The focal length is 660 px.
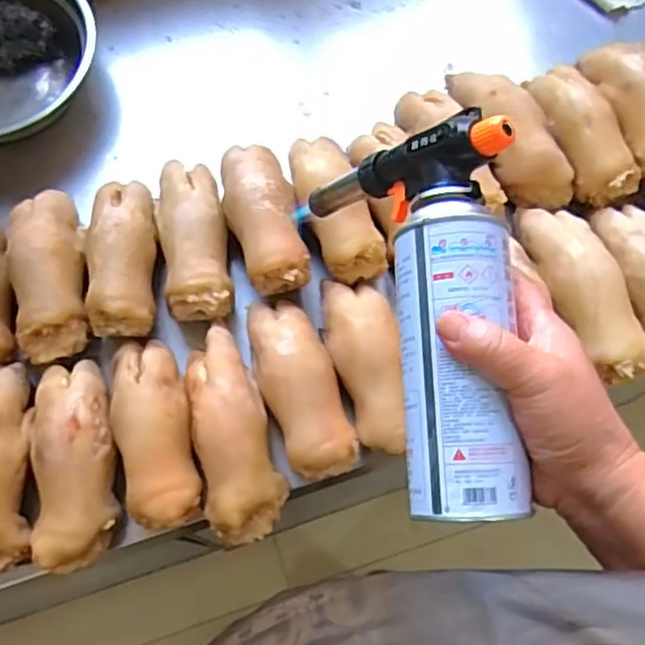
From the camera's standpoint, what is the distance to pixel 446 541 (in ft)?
3.99

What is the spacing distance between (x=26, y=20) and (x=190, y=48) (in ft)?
0.54

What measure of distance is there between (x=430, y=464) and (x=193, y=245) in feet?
1.02

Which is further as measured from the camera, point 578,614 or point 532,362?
point 532,362

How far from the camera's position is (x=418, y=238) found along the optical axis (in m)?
0.36

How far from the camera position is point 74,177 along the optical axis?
677 millimetres

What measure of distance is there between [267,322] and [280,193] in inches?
4.43

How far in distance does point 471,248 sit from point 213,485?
0.908 ft

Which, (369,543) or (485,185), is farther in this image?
(369,543)

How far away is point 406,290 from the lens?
36.2cm

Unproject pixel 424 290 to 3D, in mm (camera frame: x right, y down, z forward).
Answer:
(54, -17, 350)

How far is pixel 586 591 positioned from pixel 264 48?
2.084 feet

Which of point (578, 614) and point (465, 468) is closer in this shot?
point (578, 614)

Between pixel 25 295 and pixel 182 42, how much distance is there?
1.136 feet

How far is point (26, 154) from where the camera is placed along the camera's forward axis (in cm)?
68.9

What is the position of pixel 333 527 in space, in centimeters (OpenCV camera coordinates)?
(2.0, 37.6, 121.8)

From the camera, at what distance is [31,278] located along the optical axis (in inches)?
21.34

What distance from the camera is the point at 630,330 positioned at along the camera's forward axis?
0.55 metres

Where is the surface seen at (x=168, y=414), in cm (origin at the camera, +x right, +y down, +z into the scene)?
(-11.8, 7.0, 51.0)

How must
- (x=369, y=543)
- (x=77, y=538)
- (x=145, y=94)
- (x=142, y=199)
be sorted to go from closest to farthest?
(x=77, y=538), (x=142, y=199), (x=145, y=94), (x=369, y=543)

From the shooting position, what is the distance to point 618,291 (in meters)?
0.55

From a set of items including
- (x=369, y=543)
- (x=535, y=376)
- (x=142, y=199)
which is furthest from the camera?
(x=369, y=543)

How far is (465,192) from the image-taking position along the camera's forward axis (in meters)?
0.37
